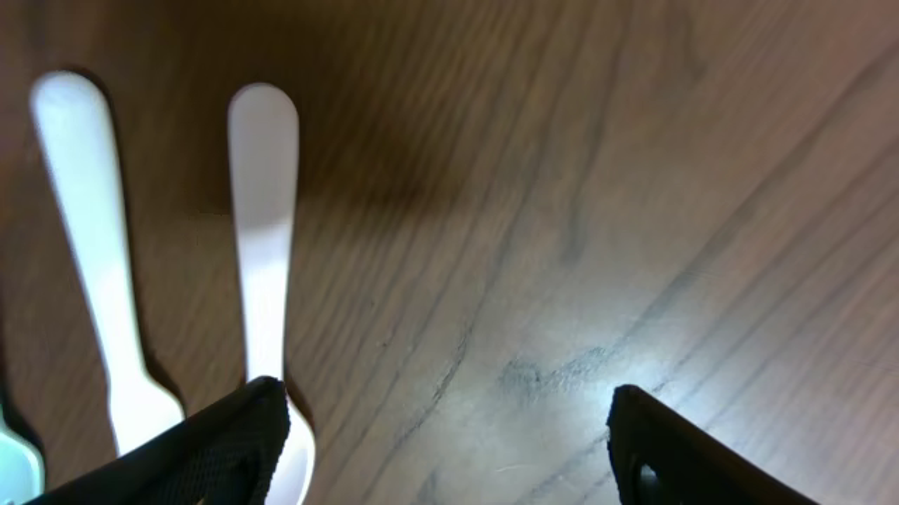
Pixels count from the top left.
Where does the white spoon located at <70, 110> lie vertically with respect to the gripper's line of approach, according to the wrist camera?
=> 51 millimeters up
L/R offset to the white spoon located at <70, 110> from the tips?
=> 126 millimeters to the left
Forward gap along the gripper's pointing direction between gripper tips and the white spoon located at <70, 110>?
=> Around 85 millimeters
